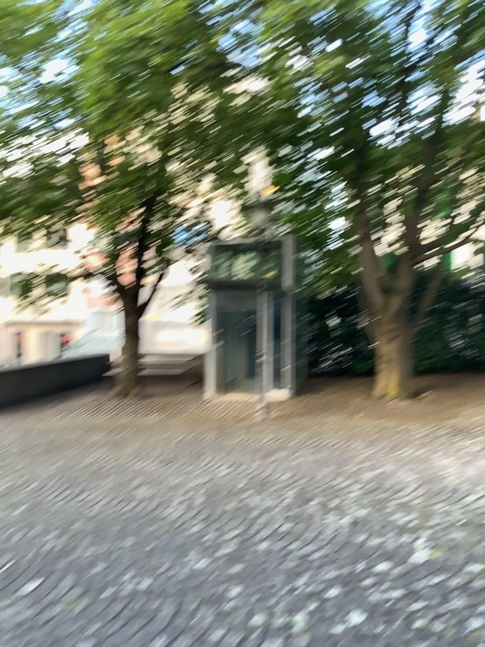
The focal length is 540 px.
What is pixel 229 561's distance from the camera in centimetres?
322

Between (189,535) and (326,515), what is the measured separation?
97 cm

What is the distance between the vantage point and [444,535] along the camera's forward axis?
3.32m

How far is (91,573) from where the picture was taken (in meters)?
3.17

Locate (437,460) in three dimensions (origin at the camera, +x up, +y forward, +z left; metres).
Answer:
(-1.25, 4.65, -1.70)

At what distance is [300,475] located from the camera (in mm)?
4625

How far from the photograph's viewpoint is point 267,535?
358 centimetres

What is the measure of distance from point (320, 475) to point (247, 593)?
6.28 feet

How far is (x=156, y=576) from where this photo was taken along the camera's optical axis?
3.08m

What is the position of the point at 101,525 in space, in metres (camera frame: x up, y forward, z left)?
(-1.53, 3.91, 1.02)

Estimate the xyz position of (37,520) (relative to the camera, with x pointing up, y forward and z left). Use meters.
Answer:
(-1.56, 4.10, 1.56)

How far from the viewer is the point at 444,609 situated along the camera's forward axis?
8.18 ft

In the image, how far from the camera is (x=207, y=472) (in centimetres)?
486

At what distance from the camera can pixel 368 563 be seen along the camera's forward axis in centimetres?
308
